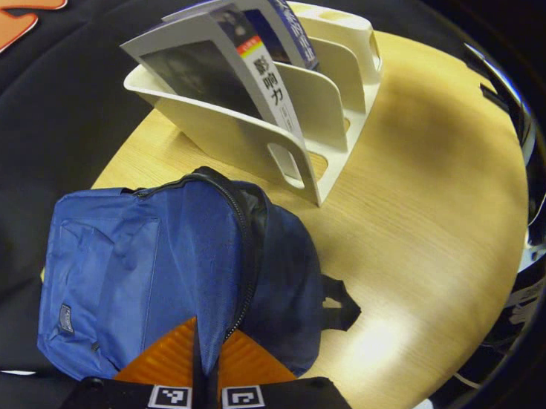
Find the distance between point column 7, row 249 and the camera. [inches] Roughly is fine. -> I'd say 10 in.
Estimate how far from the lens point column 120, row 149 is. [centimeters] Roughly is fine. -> It's about 45 cm away.
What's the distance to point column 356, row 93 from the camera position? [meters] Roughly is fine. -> Approximately 0.28 m.
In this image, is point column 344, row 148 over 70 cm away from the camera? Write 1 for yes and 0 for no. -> 0
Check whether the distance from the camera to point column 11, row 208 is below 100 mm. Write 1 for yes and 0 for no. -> 0
